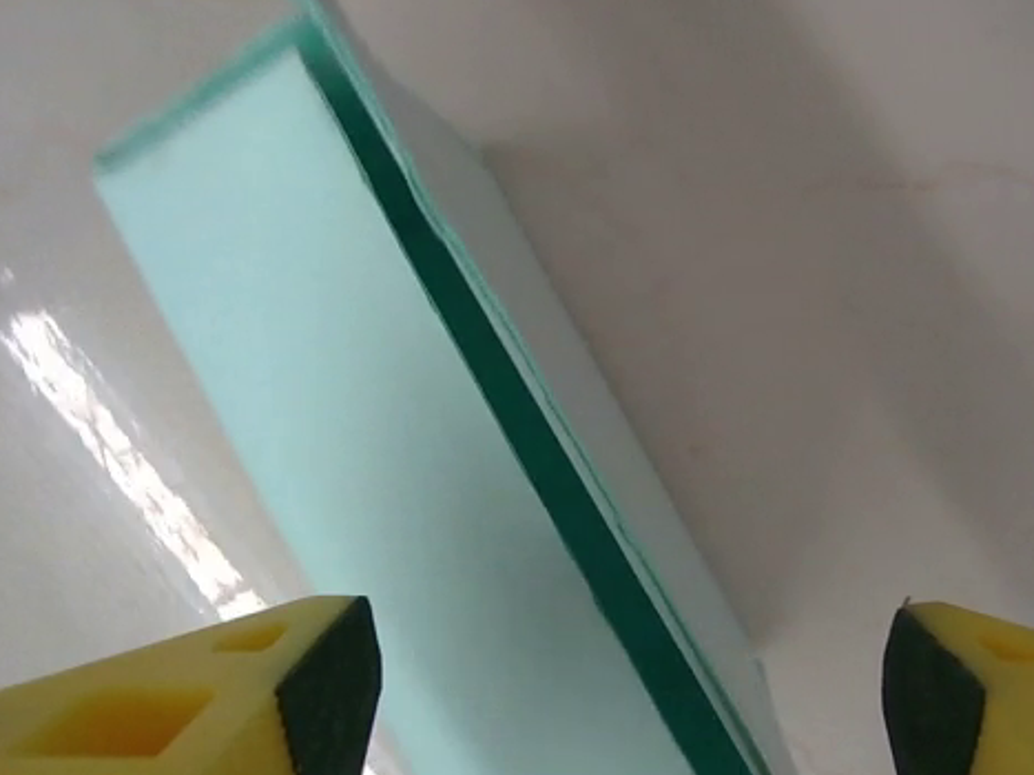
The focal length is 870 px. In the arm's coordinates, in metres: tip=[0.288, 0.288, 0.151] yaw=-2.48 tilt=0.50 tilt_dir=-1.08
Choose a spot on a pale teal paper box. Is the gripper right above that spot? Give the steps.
Pale teal paper box: pixel (430, 435)
Where the gripper would land: (611, 570)
Error right in the picture ≈ -0.027 m
Error up in the picture ≈ 0.019 m
Picture right, in the arm's axes = (cos(yaw), sin(yaw)) = (cos(-2.48), sin(-2.48)) = (-0.789, -0.614)
Picture up, in the arm's axes = (-sin(yaw), cos(yaw)) = (0.614, -0.789)
Move = error right × picture right + error up × picture up = -0.027 × (-0.789, -0.614) + 0.019 × (0.614, -0.789) = (0.033, 0.002) m
Target = tip + move = (0.288, 0.288) + (0.033, 0.002) = (0.321, 0.290) m
Length of the move = √(0.033² + 0.002²) = 0.033 m
Lined up (within 0.02 m)? 0.033 ≥ 0.02, so no
